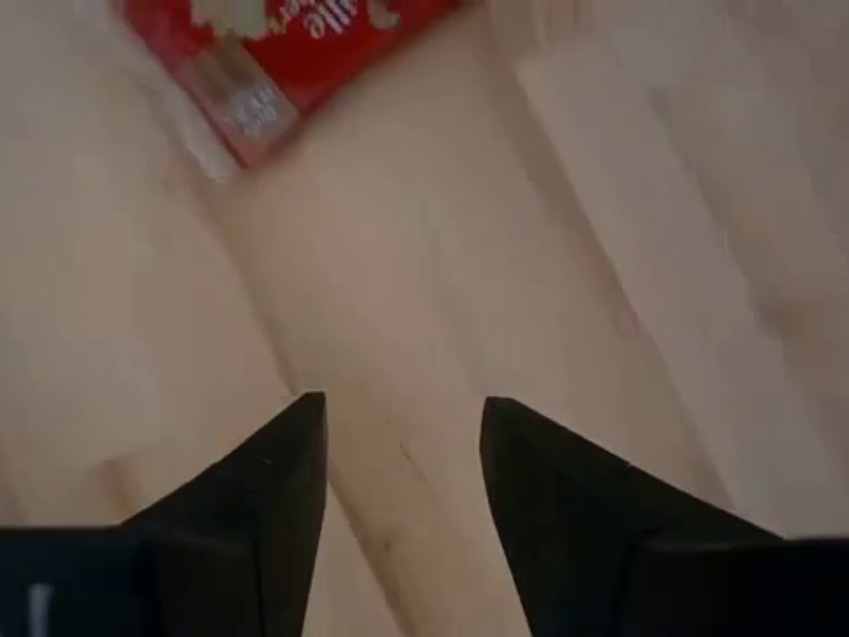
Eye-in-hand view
<question>quick check: the popcorn bag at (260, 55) left or right of the tool tip
(a) left
(b) right</question>
<answer>a</answer>
<question>Range to the popcorn bag?
(a) 93.3 cm
(b) 46.2 cm
(c) 22.9 cm
(d) 11.3 cm</question>
<answer>c</answer>
